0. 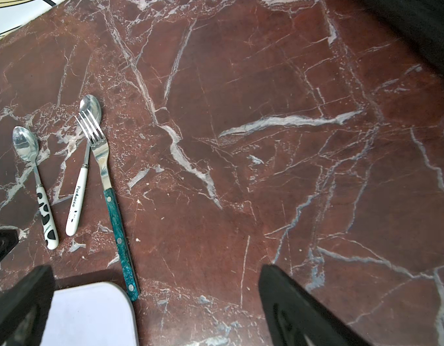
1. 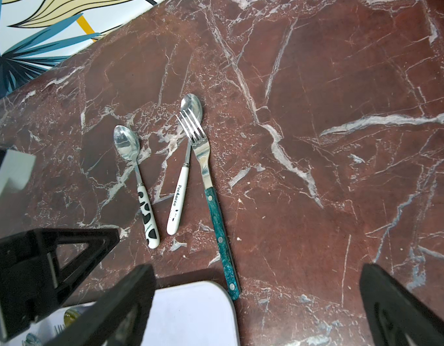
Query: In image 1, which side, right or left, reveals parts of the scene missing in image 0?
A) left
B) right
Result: A
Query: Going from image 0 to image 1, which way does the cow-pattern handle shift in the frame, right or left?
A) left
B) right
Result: B
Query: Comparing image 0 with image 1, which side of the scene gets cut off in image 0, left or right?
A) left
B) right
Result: A
